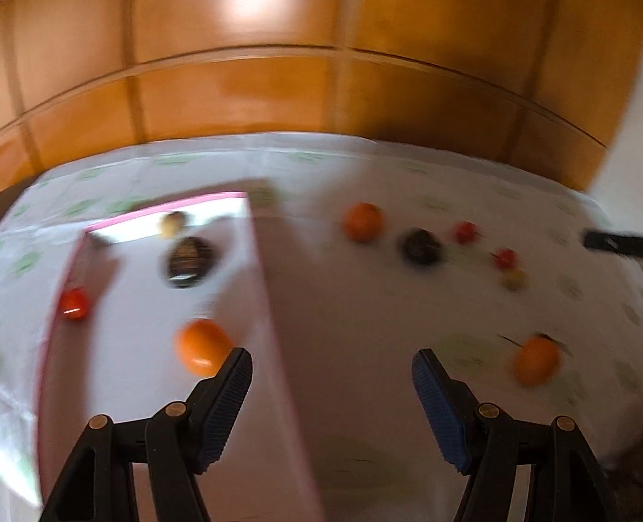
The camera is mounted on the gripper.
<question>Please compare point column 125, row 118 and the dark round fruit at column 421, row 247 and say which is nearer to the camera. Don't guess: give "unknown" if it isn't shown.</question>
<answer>The dark round fruit at column 421, row 247</answer>
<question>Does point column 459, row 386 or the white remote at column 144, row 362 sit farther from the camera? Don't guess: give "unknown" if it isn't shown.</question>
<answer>unknown</answer>
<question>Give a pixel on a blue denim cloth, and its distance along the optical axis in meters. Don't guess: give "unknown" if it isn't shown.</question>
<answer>unknown</answer>
